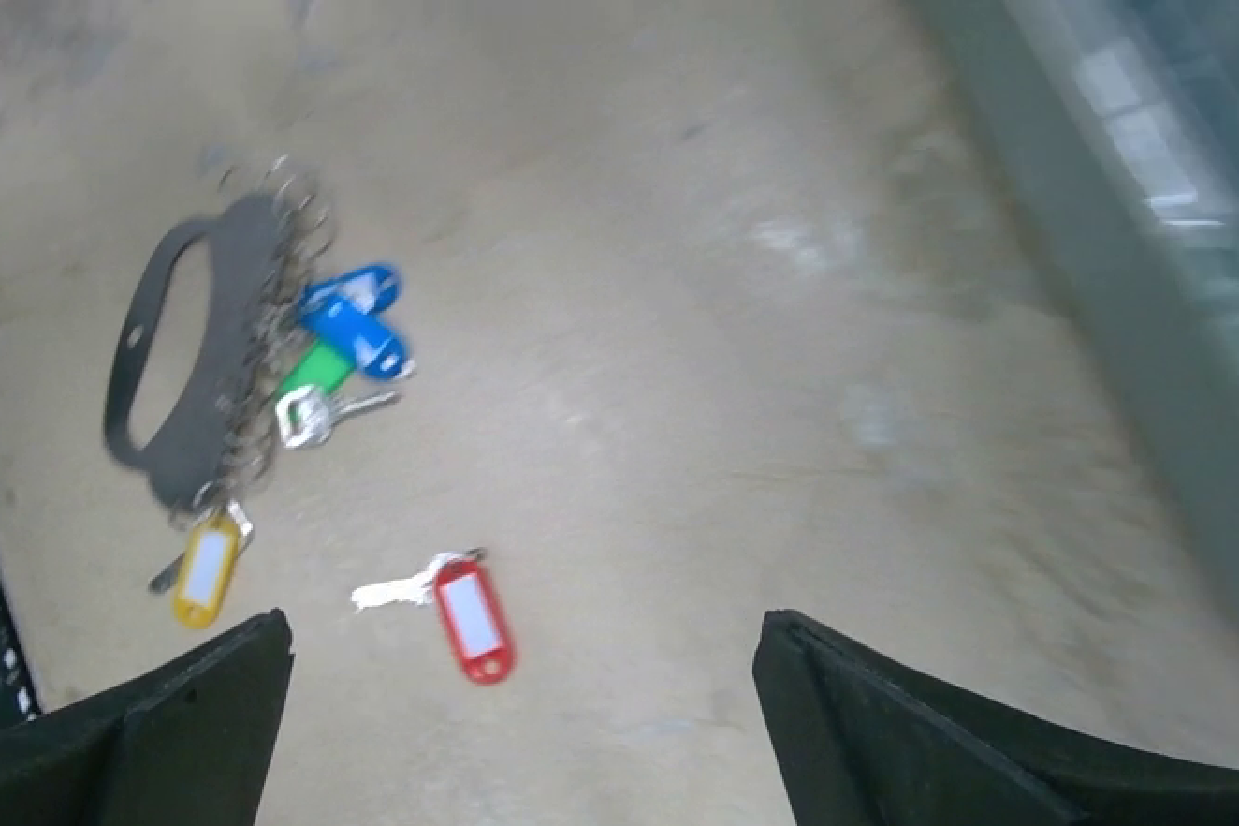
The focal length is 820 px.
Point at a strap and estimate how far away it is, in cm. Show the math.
Pixel: (176, 457)
Opposite edges: (155, 495), (219, 216)
Span in the image = sqrt((219 - 155)**2 + (495 - 216)**2) = 286 px
Real span ~ 13.5 cm
Distance = focal length * real span / span in the image = 820 * 13.5 / 286 = 38.7 cm
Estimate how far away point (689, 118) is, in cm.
33.6
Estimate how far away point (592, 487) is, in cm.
31.3
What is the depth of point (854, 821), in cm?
10.6
